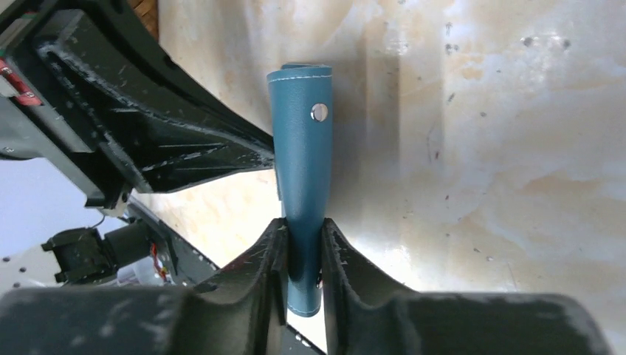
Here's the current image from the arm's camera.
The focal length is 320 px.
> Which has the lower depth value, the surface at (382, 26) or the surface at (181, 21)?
The surface at (382, 26).
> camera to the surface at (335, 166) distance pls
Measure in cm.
17.8 centimetres.
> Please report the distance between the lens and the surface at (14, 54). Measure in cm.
10.6 centimetres.
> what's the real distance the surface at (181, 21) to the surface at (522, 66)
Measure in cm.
24.3 centimetres.
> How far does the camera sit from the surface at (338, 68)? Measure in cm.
15.5 centimetres.
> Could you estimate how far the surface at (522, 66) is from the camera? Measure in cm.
10.2 centimetres.
